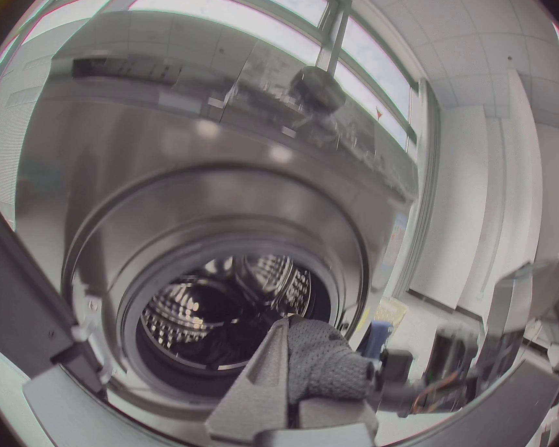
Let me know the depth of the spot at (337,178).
The camera is separated from the spot at (337,178) by 19.2 cm.
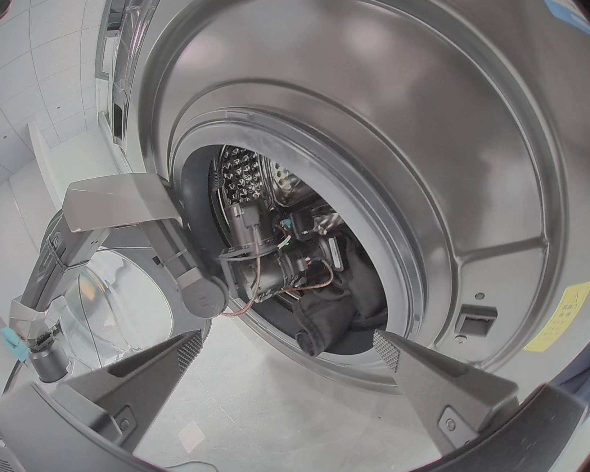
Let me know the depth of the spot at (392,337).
The camera is separated from the spot at (392,337) by 8.5 cm.
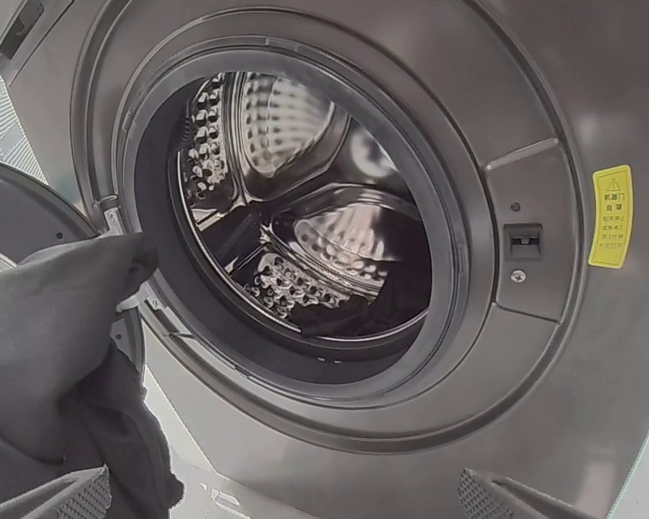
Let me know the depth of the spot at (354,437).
The camera is separated from the spot at (354,437) by 37.1 cm.
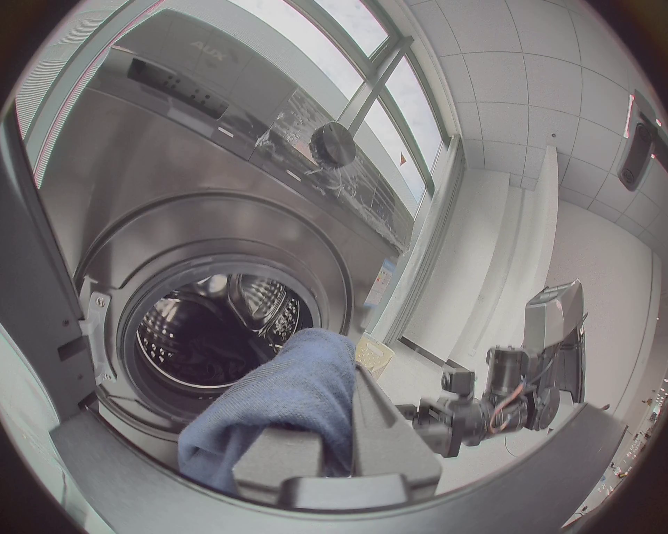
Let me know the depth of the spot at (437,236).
The camera is separated from the spot at (437,236) by 204.9 cm.
